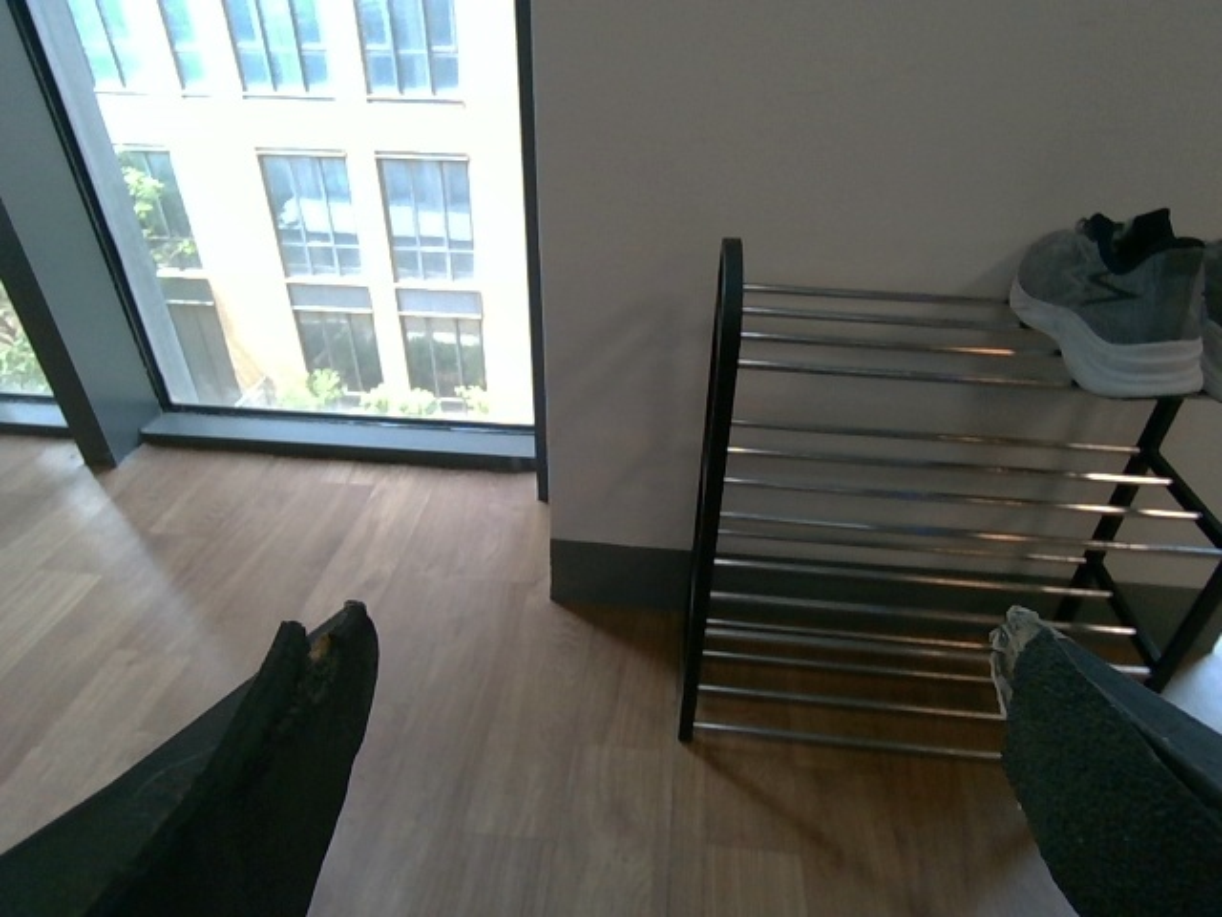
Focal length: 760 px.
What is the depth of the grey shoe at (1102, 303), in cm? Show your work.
Real size ≈ 13.8 cm
Edge pixels: (1011, 303), (1196, 303)
Apparent size = 1196 − 1011 = 185 px
Depth = focal length × real size / apparent size = 760 × 13.8 / 185 = 56.7 cm
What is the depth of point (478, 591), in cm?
101.3
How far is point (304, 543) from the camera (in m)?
1.105
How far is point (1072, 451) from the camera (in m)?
0.774
